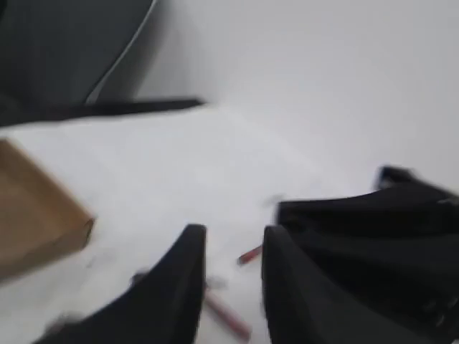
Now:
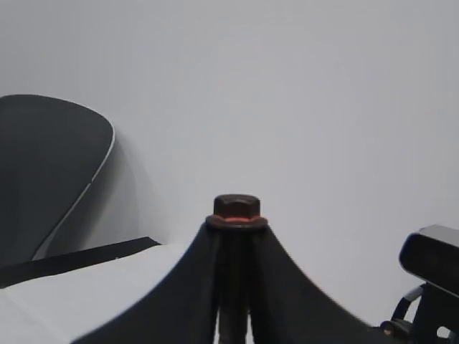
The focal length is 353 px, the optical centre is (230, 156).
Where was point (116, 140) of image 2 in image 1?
out of view
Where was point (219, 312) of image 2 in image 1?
moved
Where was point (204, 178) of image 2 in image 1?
[265, 36]
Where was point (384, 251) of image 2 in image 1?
out of view
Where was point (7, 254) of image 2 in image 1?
[59, 95]
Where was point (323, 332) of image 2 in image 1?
on the gripper
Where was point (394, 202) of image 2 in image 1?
out of view
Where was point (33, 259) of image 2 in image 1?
[84, 102]
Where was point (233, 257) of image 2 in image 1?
moved
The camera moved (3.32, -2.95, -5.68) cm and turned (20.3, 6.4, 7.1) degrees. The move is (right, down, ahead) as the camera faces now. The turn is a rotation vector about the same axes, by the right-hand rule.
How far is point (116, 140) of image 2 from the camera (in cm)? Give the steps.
In image 1: out of view, so can't triangulate
Estimated depth ≈ 91.9 cm
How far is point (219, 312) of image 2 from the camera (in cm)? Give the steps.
In image 1: it moved, so can't triangulate
Estimated depth ≈ 11.2 cm
